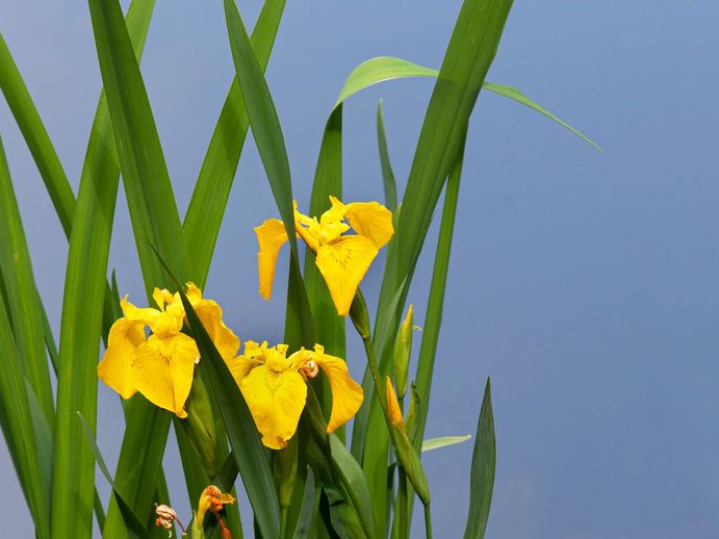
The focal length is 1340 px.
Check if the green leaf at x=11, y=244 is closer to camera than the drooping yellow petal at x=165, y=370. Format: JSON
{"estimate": false}
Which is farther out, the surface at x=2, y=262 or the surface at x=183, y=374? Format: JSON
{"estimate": "surface at x=2, y=262"}
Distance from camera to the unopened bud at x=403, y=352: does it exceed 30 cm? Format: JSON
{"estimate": true}
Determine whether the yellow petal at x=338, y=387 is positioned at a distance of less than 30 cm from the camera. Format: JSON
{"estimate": false}
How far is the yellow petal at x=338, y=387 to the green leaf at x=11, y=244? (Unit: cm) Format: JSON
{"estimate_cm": 25.7}
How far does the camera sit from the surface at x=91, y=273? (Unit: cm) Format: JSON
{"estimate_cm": 78.1}
